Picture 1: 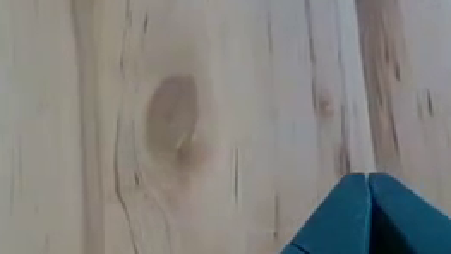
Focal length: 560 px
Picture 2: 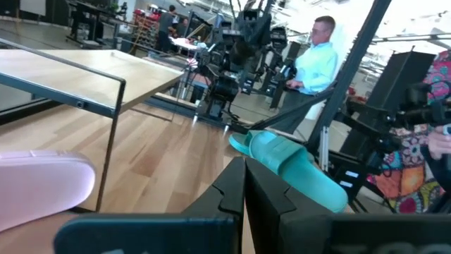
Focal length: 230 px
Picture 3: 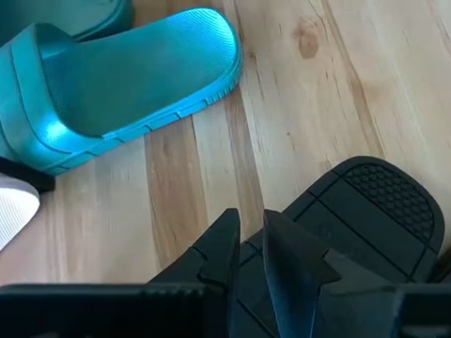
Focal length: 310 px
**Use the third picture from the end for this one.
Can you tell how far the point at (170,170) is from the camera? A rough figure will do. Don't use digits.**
One hundred eighty-seven millimetres.

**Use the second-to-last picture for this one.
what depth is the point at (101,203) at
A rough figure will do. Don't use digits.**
Three hundred six millimetres.

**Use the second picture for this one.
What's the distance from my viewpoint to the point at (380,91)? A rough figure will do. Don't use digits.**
Two thousand eight hundred sixty-seven millimetres.

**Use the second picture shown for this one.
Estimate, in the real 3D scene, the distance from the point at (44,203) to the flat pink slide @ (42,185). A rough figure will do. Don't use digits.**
Twenty-three millimetres.

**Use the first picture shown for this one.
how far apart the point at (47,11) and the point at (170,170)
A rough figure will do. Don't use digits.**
Seventy-one millimetres.

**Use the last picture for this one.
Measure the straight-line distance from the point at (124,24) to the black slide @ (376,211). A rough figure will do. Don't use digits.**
Two hundred sixty-one millimetres.

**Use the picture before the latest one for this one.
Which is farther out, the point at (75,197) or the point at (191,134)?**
The point at (191,134).

